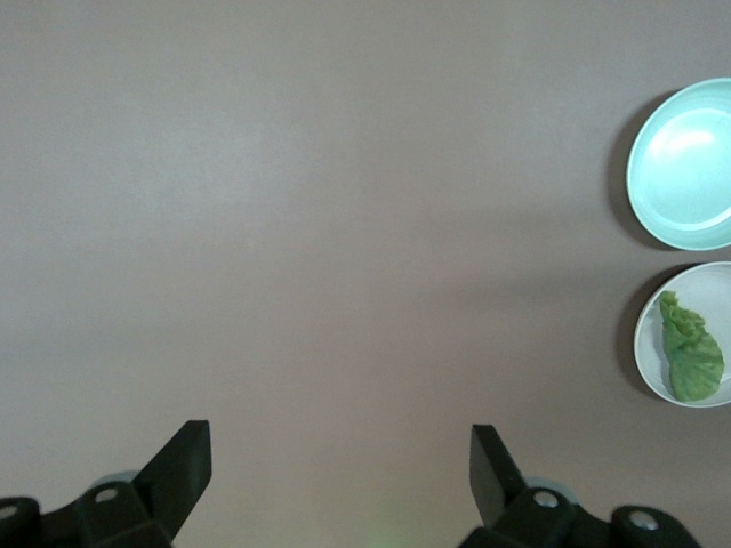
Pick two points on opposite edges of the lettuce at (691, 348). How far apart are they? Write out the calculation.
Actual size ~ 12.8 cm
Opposite edges: (684, 307), (702, 400)
Size in pixels = sqrt((702 - 684)**2 + (400 - 307)**2) = 95 px
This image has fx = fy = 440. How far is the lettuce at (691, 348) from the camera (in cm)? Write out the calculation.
Distance from the camera = focal length * actual size / size in pixels = 440 * 12.8 / 95 = 59.3 cm
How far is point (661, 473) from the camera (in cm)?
63.2
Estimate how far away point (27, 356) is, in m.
0.598
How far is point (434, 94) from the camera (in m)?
0.530
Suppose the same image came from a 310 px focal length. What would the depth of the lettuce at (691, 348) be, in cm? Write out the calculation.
Distance from the camera = focal length * actual size / size in pixels = 310 * 12.8 / 95 = 41.8 cm
